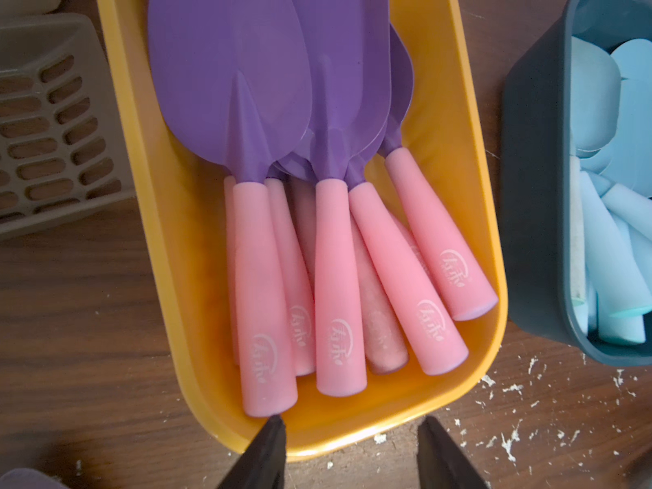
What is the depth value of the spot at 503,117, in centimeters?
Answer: The distance between the lens and the spot at 503,117 is 23.2 cm.
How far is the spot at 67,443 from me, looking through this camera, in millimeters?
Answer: Seen from the camera, the spot at 67,443 lies at a depth of 157 mm.
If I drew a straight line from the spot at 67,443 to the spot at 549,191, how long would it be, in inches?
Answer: The real-world distance between the spot at 67,443 and the spot at 549,191 is approximately 12.7 in.
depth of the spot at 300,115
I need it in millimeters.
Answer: The camera sees the spot at 300,115 at a depth of 150 mm.
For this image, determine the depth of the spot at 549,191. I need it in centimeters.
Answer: The spot at 549,191 lies at roughly 17.5 cm from the camera.
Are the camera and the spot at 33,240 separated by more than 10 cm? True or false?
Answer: true
